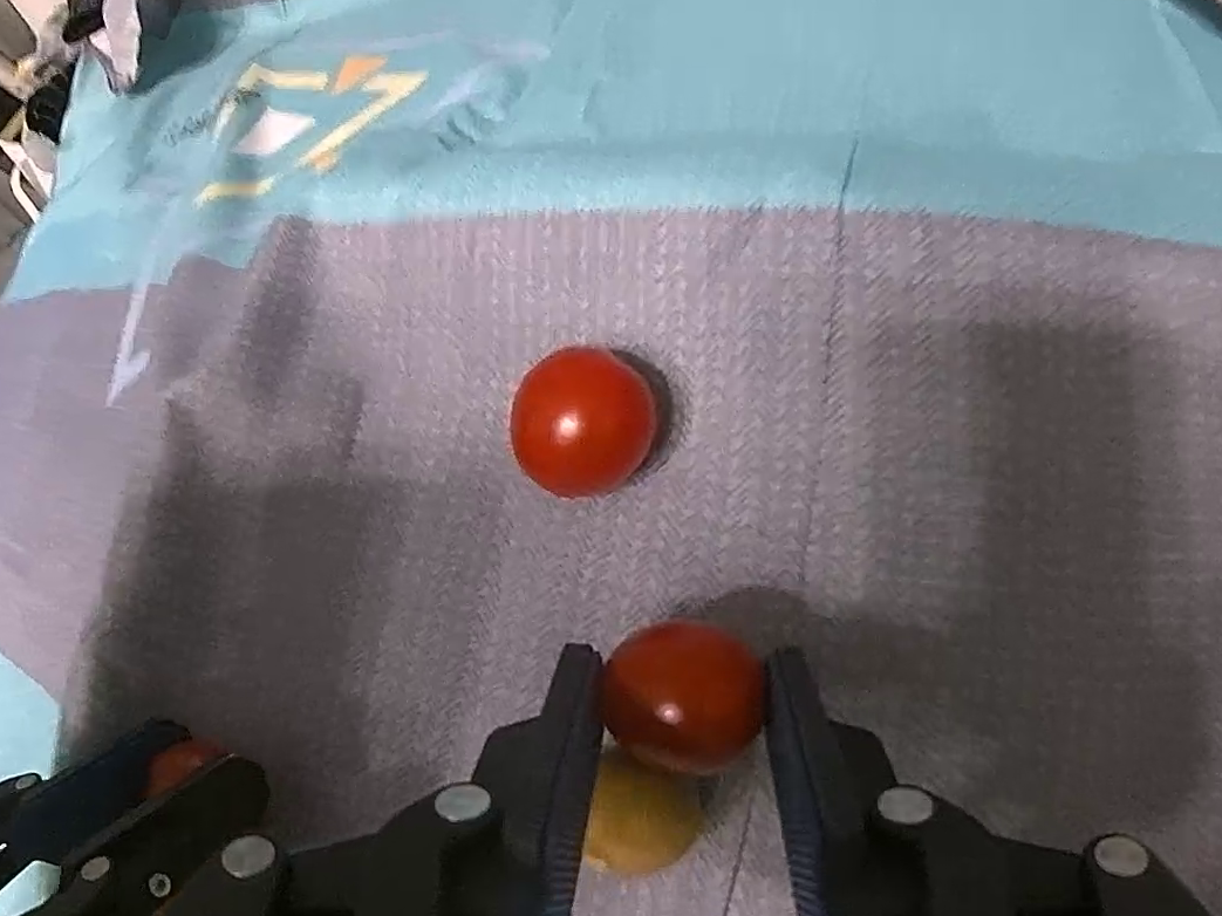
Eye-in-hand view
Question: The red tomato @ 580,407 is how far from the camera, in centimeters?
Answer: Approximately 14.1 cm

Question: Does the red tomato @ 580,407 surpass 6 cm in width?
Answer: No

